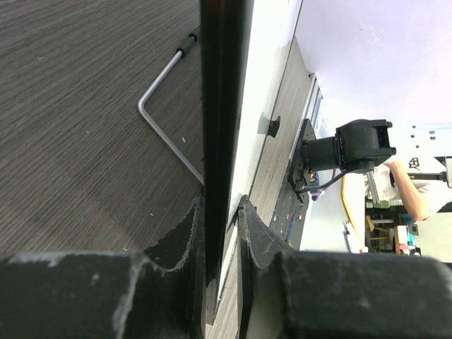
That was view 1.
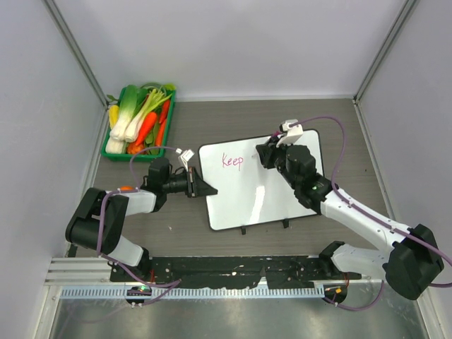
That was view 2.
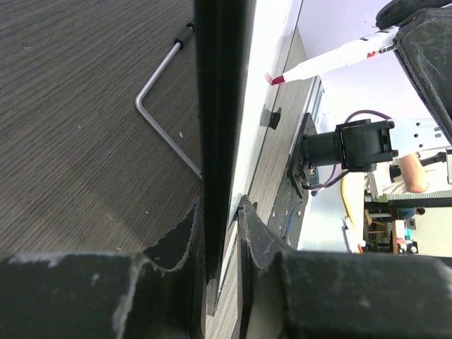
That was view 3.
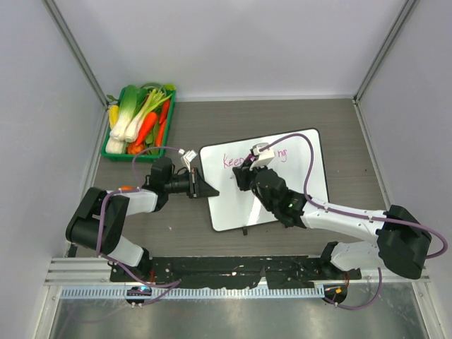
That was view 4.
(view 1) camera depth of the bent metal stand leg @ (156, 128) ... 0.24 m
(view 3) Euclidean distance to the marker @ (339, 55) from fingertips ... 0.09 m
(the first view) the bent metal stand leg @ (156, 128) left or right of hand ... left
